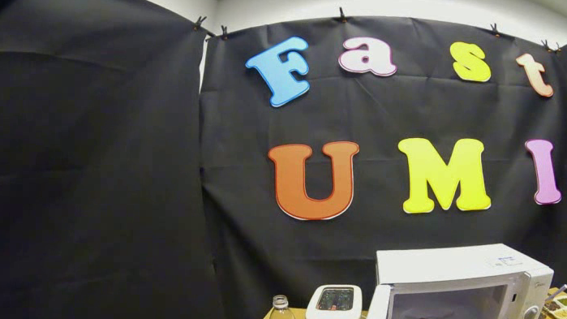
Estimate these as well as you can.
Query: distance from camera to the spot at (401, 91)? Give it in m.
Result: 0.868 meters
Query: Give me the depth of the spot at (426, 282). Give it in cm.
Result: 35.2 centimeters
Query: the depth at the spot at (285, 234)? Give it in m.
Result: 0.809 meters
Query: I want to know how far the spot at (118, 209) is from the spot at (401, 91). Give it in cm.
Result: 101.2 centimeters
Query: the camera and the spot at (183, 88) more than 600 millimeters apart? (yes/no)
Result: Yes
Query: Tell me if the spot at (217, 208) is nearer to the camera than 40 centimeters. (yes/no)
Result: No
